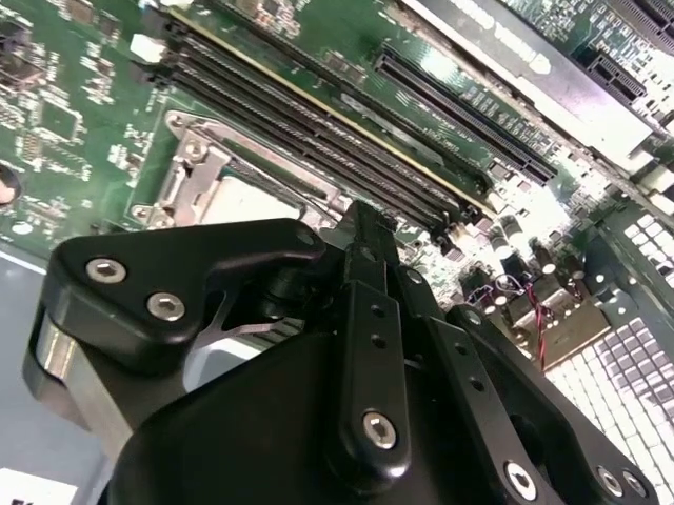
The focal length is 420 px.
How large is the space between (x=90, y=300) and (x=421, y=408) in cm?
6.2

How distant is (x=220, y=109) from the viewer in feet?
0.560

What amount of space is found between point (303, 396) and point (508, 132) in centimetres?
14.7

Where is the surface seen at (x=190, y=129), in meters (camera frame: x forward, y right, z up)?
(0.175, -0.061, 0.051)

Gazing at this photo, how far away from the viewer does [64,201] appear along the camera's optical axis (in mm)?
208

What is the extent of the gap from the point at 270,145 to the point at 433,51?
7.7cm

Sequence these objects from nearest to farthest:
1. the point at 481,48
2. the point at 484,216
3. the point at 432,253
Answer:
the point at 481,48
the point at 484,216
the point at 432,253

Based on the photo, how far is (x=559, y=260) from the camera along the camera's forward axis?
0.690 ft

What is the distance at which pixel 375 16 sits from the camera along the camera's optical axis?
150 mm

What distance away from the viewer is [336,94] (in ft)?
0.542

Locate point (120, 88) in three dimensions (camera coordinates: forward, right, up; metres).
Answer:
(0.172, -0.089, 0.067)

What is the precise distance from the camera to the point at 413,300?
11.4cm

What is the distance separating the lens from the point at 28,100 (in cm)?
17.7

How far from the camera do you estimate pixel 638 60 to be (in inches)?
6.05

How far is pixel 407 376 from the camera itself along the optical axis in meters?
0.089

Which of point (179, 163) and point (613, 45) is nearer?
point (613, 45)

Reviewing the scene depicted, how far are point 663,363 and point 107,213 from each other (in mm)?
260

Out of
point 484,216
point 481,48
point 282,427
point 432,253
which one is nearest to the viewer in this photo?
point 282,427

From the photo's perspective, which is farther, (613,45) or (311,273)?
(613,45)

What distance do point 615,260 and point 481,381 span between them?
0.152 metres

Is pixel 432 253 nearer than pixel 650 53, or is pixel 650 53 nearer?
pixel 650 53

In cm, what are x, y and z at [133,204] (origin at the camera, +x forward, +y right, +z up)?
(20.7, -10.1, 2.3)

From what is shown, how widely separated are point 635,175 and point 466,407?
96 mm
